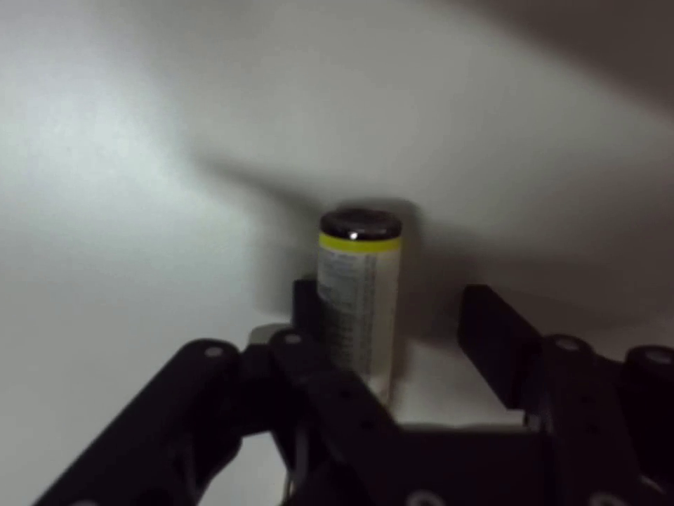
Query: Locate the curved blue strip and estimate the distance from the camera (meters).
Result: This photo doesn't show any curved blue strip.
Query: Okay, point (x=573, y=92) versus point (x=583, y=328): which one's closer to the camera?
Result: Point (x=573, y=92)
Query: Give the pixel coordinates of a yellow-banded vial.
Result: (x=359, y=301)
